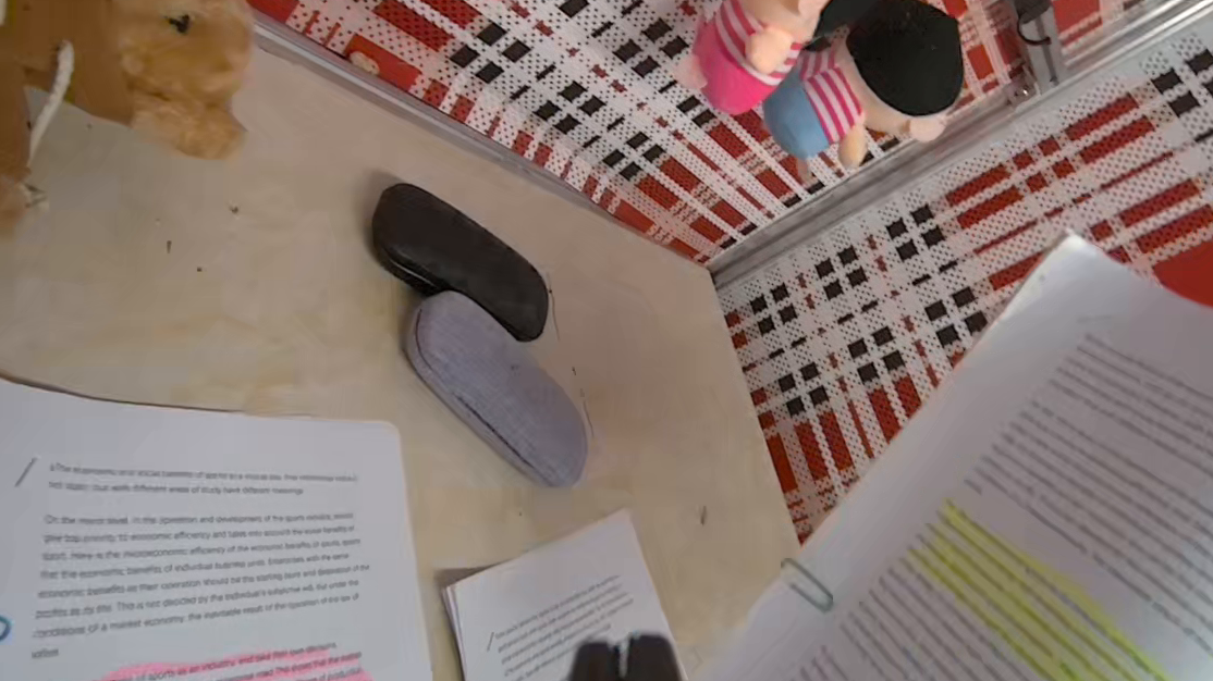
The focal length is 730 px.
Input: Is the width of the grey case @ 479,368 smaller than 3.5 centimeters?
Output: no
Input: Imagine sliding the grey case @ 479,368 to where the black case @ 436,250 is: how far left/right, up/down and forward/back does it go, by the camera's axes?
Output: 3.4 centimeters left / 7.1 centimeters up / 2.2 centimeters forward
